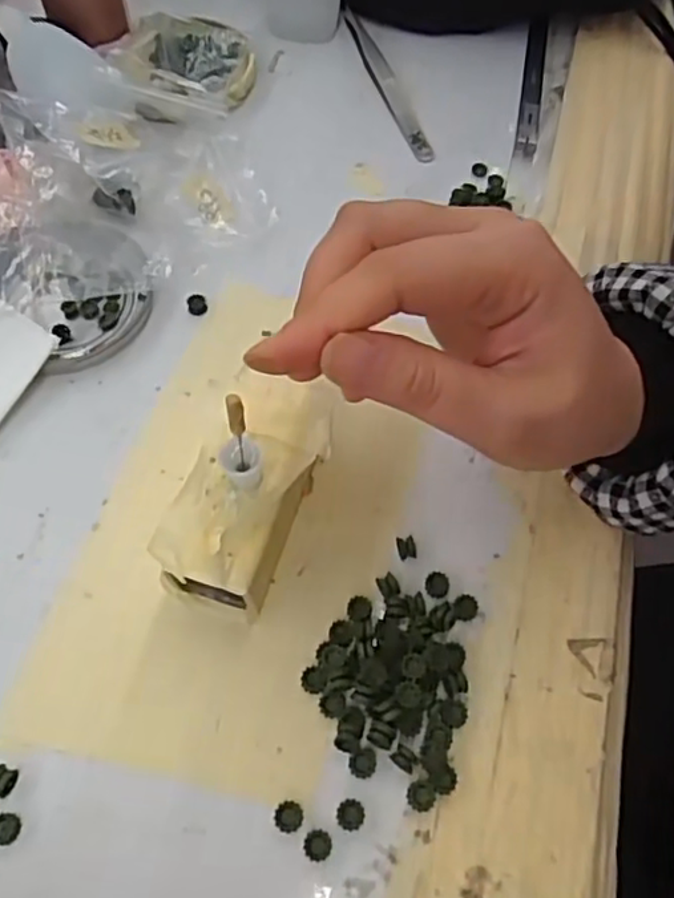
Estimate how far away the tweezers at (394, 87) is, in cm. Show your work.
Opposite edges: (345, 10), (431, 163)
Actual size across the line of sight ≈ 9.8 cm
Apparent size = sqrt((431 - 345)^2 + (163 - 10)^2) = 176 px
Focal length ≈ 750 px
Depth = focal length * actual size / apparent size = 750 * 9.8 / 176 = 41.8 cm
